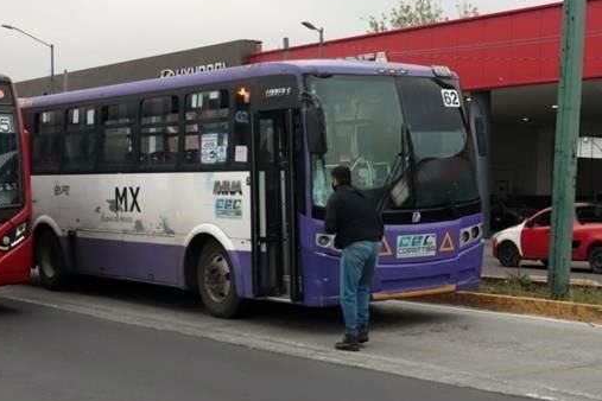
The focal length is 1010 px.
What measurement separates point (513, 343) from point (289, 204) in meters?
2.92

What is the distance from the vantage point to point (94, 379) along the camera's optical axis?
8.93m

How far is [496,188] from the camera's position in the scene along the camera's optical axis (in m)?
50.7

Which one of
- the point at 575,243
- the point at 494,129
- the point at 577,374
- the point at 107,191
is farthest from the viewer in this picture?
the point at 494,129

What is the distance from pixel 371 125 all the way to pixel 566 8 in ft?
12.7

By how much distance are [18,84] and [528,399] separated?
175ft

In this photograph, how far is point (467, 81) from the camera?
1385 inches

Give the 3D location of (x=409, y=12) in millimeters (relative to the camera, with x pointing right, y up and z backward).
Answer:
(7243, 12616, -67647)

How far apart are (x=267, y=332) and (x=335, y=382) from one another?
2.96 metres

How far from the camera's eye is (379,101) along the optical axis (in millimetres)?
11556

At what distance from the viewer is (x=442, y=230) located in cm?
1175

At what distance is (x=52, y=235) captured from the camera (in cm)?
1644

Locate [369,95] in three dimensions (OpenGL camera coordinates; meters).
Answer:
(0.79, 1.20, -11.56)

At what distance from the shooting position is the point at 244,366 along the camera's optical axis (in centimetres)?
956

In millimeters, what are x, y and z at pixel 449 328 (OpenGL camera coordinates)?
(1719, -1478, -11711)

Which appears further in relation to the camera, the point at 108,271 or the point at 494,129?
the point at 494,129

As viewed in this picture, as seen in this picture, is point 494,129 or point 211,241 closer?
point 211,241

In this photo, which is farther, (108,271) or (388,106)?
(108,271)

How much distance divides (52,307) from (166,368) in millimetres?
5230

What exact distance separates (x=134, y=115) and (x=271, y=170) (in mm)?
3298

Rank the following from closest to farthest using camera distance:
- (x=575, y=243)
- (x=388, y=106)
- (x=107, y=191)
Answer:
1. (x=388, y=106)
2. (x=107, y=191)
3. (x=575, y=243)

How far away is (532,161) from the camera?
51357 mm

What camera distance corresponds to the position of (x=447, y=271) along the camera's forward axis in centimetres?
1184
